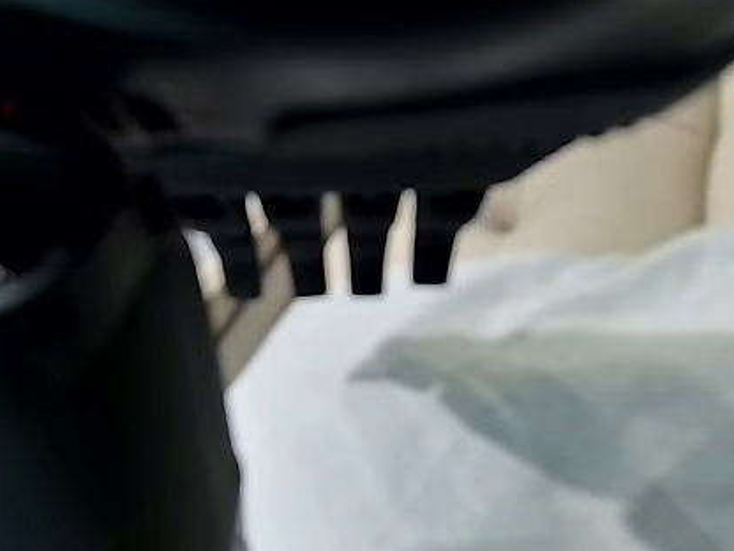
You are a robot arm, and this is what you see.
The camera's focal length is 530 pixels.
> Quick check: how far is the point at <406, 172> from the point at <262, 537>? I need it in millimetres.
Straight line: 126 millimetres.
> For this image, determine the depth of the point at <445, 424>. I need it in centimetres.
About 14.5 centimetres.
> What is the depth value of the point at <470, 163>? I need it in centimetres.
It's about 7.4 centimetres away.
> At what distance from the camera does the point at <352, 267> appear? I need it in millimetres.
131 millimetres from the camera.
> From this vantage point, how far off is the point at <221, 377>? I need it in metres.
Somewhere near 0.079 metres.
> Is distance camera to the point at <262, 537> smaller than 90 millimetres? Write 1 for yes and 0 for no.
0
